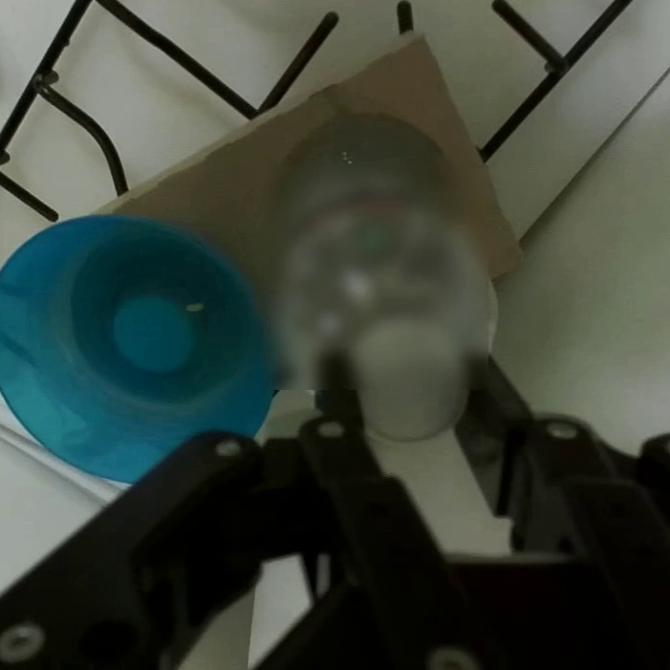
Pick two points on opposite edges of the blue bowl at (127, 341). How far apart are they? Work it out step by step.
Physical span ≈ 11.6 cm
Edges: (0, 390), (250, 291)
Span in pixels = √((250 - 0)² + (390 - 291)²) = 269 px
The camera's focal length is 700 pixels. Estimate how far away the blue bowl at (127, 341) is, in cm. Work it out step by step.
Distance from the camera = focal length · physical span / span in pixels = 700 · 11.6 / 269 = 30.2 cm
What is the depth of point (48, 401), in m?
0.316
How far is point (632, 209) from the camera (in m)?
0.355
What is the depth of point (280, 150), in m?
0.285
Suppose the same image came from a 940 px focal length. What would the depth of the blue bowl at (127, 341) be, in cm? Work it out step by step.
Distance from the camera = focal length · physical span / span in pixels = 940 · 11.6 / 269 = 40.5 cm
